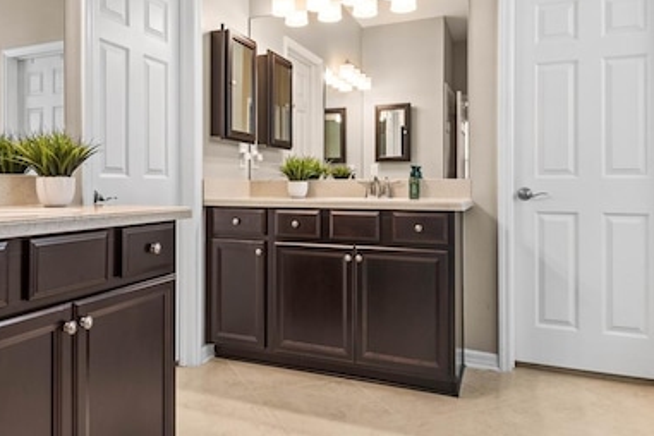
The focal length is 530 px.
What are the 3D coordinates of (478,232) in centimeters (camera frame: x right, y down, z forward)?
(81, 7, 301)

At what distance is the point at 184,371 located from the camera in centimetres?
280

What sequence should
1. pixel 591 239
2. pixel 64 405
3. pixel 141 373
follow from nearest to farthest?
pixel 64 405 → pixel 141 373 → pixel 591 239

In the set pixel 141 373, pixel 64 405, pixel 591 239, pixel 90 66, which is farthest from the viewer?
pixel 591 239

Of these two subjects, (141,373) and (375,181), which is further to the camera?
(375,181)

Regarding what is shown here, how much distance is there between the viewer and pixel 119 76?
2.38 metres

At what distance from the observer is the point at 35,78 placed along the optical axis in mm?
1825

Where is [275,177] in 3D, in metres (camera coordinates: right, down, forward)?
(-0.34, -0.26, 3.35)

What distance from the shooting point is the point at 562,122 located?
2.92 metres

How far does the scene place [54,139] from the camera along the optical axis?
1.73 meters

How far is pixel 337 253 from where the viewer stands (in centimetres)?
267

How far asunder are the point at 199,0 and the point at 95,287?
79.0 inches

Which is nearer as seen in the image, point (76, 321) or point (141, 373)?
point (76, 321)

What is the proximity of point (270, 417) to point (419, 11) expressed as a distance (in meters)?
2.29

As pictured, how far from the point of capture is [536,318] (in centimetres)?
304

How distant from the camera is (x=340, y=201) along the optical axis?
8.72ft

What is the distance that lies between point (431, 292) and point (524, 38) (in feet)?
4.87

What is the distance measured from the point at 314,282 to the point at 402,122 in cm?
109

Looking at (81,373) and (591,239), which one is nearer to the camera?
(81,373)

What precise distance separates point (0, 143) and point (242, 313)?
154cm

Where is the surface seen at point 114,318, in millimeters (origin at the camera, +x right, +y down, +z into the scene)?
(-596, 279, 1446)

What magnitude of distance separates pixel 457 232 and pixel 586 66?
1.16 metres

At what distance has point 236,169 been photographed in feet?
10.7
